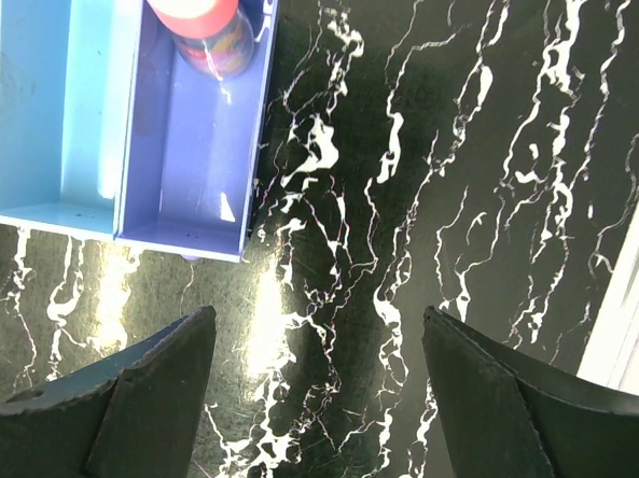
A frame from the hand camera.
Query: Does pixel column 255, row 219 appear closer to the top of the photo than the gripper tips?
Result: yes
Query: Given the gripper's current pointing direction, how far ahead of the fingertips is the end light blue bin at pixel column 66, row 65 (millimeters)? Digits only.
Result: 213
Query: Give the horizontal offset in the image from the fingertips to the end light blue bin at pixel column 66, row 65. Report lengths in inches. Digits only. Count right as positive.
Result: -6.9
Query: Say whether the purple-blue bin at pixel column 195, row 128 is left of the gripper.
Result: yes
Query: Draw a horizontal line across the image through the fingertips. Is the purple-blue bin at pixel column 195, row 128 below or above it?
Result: above
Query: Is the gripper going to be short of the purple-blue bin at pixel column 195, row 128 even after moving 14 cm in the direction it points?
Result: yes
